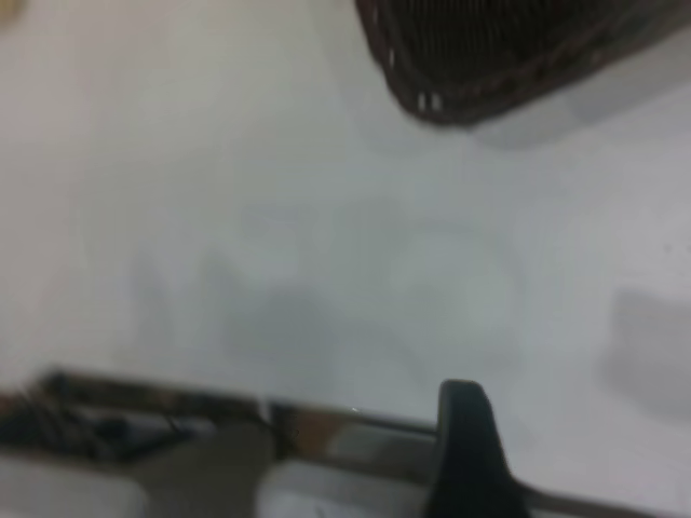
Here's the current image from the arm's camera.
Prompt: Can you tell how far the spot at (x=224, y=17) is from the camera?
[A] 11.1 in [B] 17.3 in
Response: [B]

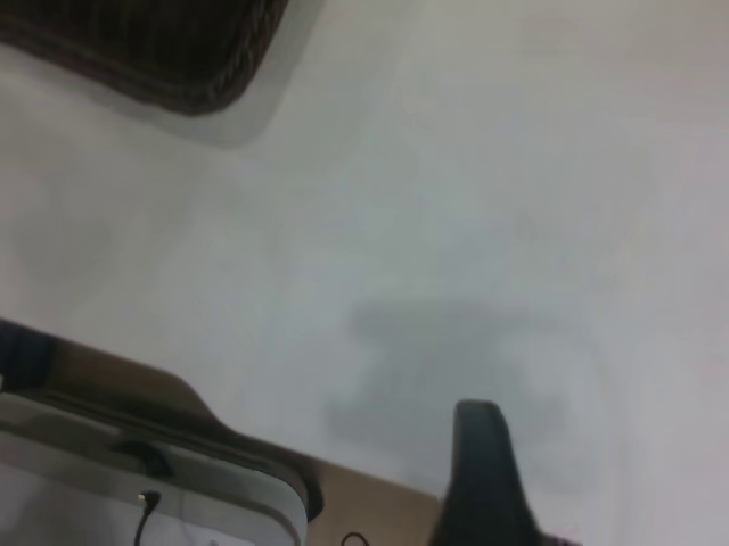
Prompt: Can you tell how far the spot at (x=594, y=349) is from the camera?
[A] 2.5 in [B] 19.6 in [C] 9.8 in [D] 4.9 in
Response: [B]

